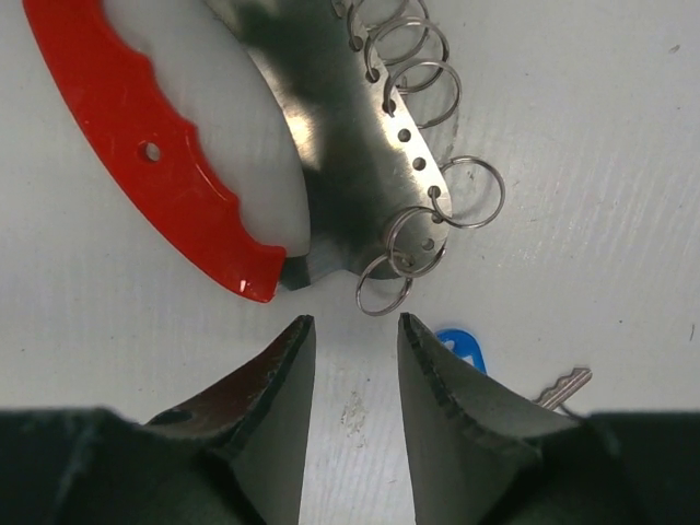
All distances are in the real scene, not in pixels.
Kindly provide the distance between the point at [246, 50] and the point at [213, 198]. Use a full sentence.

Between the point at [246, 50] and the point at [213, 198], the distance is 4.5 centimeters.

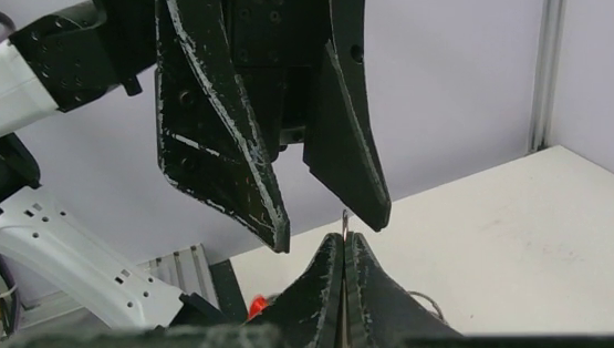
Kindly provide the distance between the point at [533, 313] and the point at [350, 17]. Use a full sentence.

Between the point at [533, 313] and the point at [350, 17], the distance is 53.7 centimeters.

